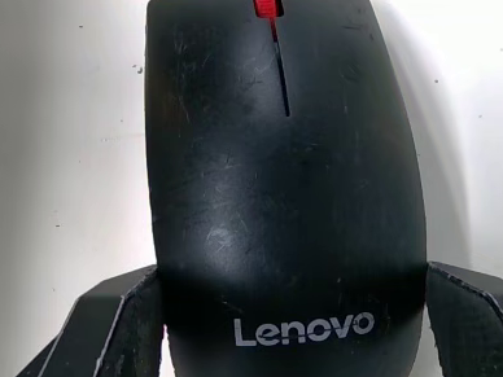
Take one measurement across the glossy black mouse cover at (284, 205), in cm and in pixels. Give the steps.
Physical span ≈ 5.8 cm
Edge pixels: (153, 223), (421, 188)
Apparent span = √((421 - 153)² + (223 - 188)²) = 270 px
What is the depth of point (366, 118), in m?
0.11
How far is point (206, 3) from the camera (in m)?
0.11
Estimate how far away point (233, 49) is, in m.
0.11
